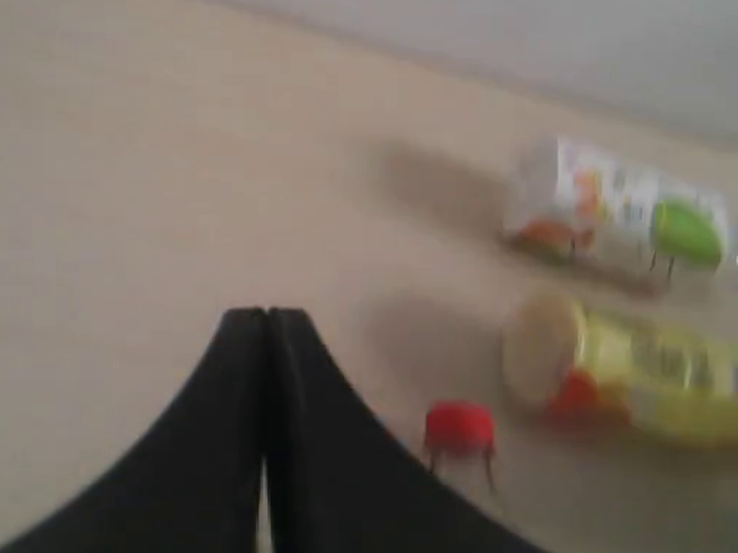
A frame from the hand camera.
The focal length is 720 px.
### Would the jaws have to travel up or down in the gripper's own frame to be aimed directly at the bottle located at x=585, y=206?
down

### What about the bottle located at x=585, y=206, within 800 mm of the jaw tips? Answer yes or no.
yes

